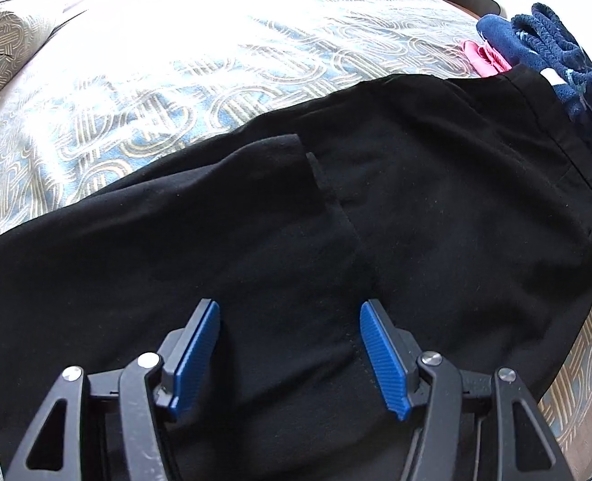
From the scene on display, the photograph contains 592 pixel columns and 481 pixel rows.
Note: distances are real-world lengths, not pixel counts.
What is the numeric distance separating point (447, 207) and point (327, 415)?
12.0cm

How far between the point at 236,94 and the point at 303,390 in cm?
20.7

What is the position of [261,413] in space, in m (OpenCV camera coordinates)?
(-0.014, 0.071, 0.097)

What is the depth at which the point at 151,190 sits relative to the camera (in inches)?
5.13

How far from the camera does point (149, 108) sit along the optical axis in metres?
0.193

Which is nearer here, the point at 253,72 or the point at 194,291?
the point at 194,291

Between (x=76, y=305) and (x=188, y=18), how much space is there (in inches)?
15.94

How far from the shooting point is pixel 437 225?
132 mm

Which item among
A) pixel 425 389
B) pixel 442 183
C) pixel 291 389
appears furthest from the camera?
pixel 442 183

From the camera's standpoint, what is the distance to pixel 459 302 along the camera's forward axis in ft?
0.374

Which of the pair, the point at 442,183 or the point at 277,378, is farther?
the point at 442,183

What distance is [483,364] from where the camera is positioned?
10.1 cm

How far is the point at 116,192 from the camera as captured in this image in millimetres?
130

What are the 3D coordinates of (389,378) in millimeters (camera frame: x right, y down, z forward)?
(30, 44, 77)

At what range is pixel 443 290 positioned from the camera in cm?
11.8

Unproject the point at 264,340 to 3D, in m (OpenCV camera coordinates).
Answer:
(-0.013, 0.042, 0.112)

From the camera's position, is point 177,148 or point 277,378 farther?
point 177,148

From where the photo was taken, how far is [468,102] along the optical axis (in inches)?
6.16

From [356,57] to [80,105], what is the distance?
295 millimetres

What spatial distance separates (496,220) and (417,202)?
0.053 m

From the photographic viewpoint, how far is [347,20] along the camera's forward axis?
279 mm

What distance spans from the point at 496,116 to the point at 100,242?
279 millimetres

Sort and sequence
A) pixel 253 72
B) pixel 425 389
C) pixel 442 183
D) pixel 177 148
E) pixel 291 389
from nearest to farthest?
pixel 425 389, pixel 291 389, pixel 442 183, pixel 177 148, pixel 253 72
